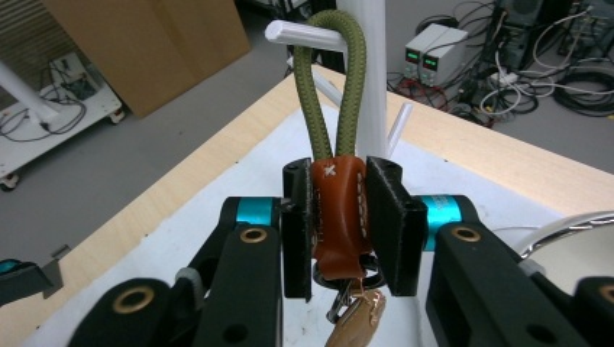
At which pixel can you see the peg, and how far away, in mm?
(304, 35), 101 mm

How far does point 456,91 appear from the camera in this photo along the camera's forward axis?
1.287m

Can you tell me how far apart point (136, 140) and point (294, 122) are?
4.702ft

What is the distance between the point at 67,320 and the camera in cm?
29.9

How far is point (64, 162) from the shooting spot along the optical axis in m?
1.578

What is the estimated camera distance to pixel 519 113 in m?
1.166

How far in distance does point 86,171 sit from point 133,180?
0.310 meters

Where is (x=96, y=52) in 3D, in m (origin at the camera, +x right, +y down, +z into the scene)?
(-0.920, -0.526, 1.364)

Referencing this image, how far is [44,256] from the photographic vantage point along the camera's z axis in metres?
1.238

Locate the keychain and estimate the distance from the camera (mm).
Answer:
(338, 217), 90 mm

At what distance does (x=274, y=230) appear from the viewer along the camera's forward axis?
0.071 metres

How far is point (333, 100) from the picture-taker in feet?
0.622

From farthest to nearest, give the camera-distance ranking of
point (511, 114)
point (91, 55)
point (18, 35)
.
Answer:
point (18, 35)
point (91, 55)
point (511, 114)

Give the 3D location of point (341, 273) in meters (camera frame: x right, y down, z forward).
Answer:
(0.010, 0.029, 0.090)

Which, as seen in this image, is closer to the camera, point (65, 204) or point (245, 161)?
point (245, 161)

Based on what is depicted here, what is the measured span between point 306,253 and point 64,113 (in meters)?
2.105

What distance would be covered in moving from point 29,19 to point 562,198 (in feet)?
8.663

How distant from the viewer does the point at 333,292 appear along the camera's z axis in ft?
0.859

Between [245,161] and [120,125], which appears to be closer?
[245,161]
